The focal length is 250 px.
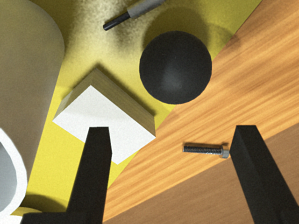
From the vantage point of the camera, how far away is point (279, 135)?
1.069 metres

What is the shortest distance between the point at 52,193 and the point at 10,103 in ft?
0.647

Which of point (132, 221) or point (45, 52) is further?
point (132, 221)

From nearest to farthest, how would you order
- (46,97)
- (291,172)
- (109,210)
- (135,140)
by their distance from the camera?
(46,97) → (135,140) → (109,210) → (291,172)

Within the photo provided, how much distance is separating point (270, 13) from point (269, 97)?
6.5 centimetres

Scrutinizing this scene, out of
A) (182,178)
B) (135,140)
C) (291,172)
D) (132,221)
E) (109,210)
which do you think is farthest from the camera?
(132,221)

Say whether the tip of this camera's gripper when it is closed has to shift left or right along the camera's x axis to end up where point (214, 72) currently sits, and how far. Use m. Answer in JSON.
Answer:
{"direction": "right", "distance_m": 0.037}

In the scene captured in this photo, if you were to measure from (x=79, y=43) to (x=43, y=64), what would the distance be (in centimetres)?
5.2

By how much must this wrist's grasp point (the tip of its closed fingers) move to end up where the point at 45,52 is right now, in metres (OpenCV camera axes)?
(-0.059, -0.040, 0.008)

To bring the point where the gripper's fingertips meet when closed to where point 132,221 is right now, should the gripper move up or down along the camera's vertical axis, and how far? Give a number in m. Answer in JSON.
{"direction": "down", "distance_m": 0.605}

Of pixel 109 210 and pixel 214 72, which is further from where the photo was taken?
pixel 109 210

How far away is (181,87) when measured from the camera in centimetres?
13.1

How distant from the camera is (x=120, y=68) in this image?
0.171 meters

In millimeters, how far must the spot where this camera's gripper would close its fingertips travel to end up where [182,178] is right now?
147

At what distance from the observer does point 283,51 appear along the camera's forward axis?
0.171 metres

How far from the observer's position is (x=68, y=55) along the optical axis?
164 mm

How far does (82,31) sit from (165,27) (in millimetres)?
52

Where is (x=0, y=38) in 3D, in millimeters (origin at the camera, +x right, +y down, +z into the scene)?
(-55, -27, 93)

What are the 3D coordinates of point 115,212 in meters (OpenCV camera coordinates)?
(-0.037, 0.111, 0.276)

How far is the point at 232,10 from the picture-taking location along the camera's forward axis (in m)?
0.151

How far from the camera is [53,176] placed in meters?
0.233

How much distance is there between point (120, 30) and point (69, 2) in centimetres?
3.3

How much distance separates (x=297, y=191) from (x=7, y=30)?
5.024 ft

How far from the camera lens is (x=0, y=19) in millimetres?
104

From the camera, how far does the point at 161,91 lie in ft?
0.444

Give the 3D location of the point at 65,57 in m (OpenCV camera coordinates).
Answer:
(-0.055, -0.036, 0.165)
